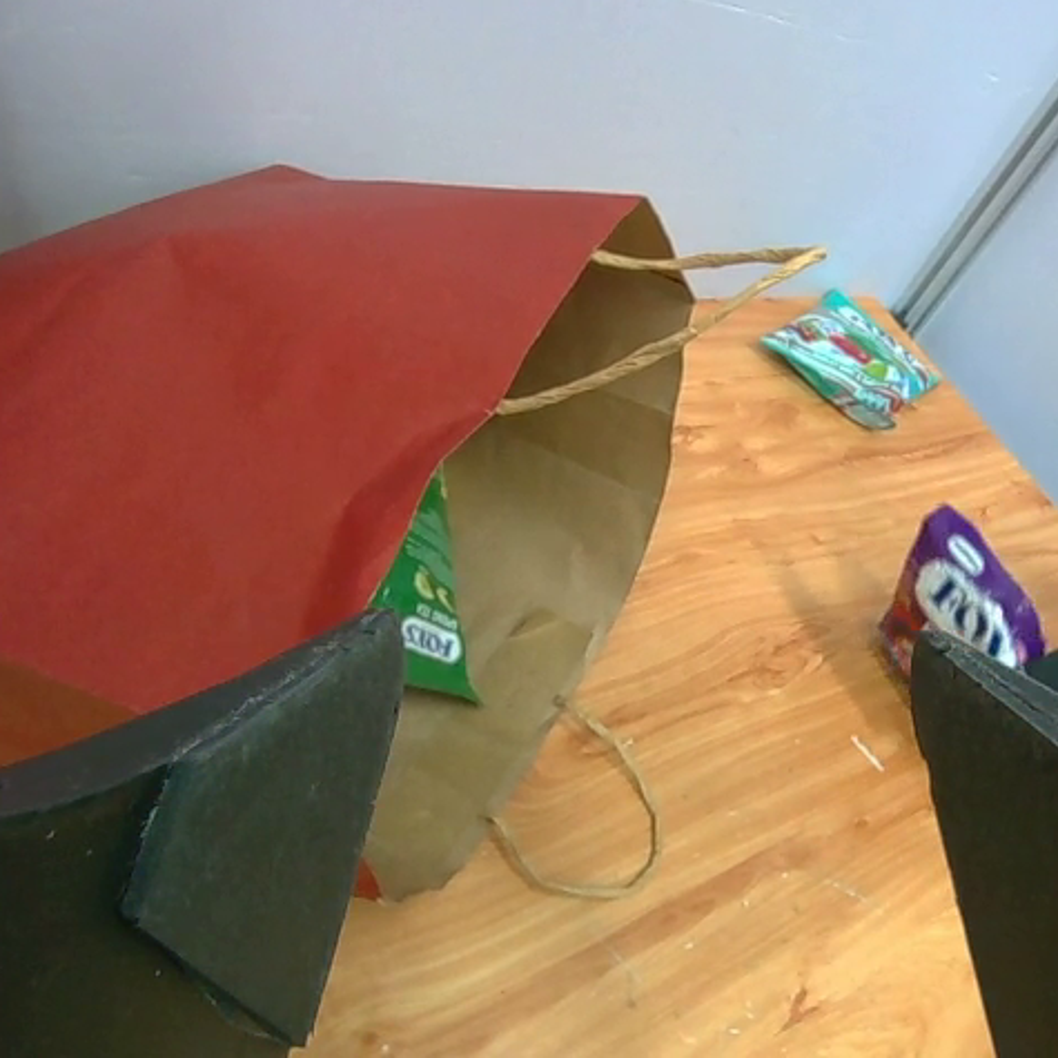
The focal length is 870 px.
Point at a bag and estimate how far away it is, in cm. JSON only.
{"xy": [206, 390], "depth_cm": 26.5}
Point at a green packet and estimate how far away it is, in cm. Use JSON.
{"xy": [417, 589], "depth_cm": 41.7}
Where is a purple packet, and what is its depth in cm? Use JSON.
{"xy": [958, 589], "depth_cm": 48.9}
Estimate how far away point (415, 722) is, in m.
0.418
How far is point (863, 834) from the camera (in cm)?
48.5
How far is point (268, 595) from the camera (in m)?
0.227
